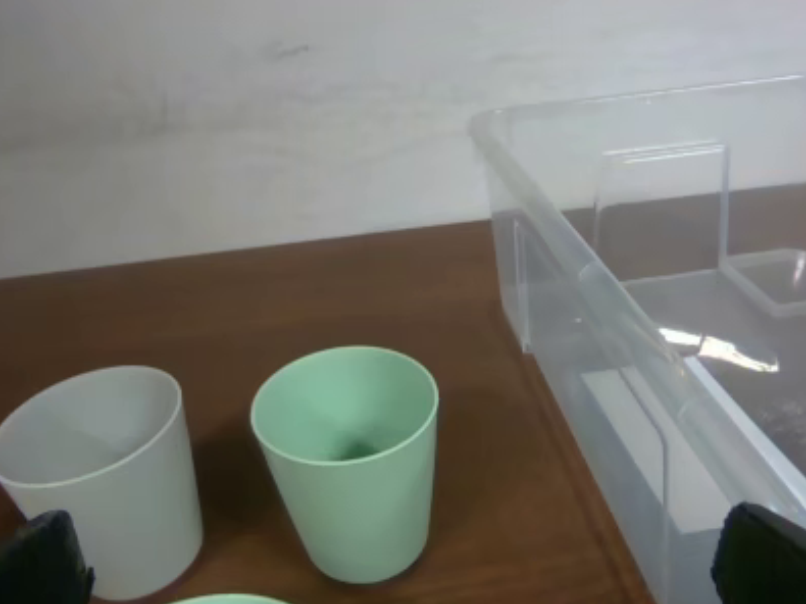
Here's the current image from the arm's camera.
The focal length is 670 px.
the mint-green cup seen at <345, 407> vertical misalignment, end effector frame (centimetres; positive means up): -10.8
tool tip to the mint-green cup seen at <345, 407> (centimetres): 22.2
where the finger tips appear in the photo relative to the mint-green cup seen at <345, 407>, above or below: below
